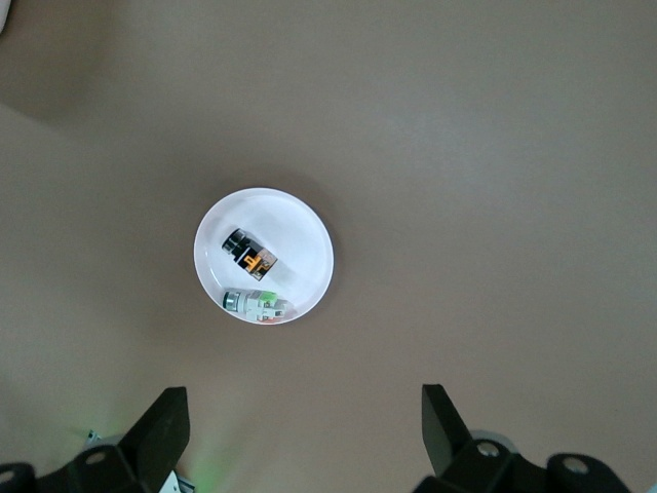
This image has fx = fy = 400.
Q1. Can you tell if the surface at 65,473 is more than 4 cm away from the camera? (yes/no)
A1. yes

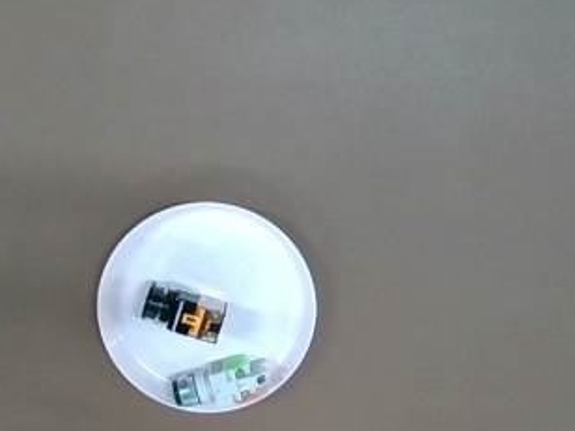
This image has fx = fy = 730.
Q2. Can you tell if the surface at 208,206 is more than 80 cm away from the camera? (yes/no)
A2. no

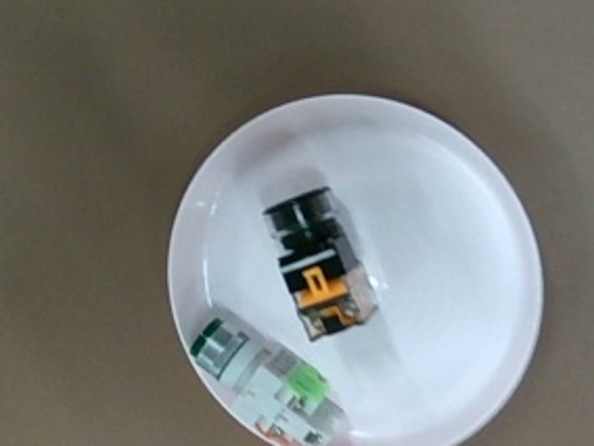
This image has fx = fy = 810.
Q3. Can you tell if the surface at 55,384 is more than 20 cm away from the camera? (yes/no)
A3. yes

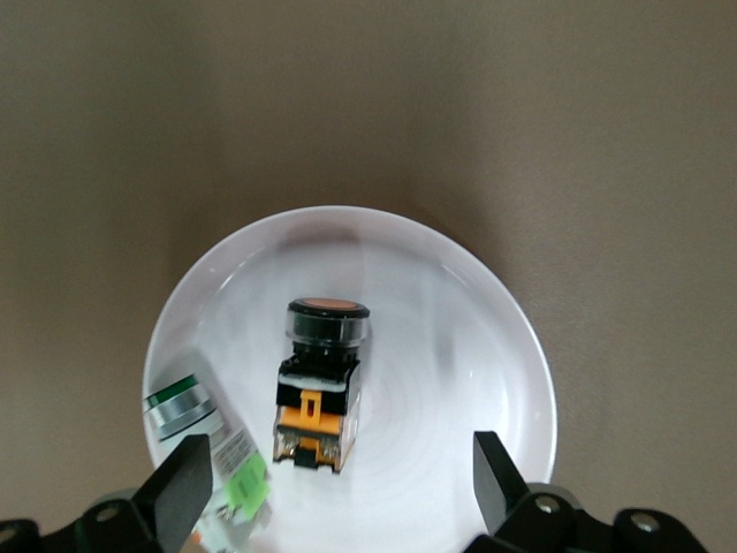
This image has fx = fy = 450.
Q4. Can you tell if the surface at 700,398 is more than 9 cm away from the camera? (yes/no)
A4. yes

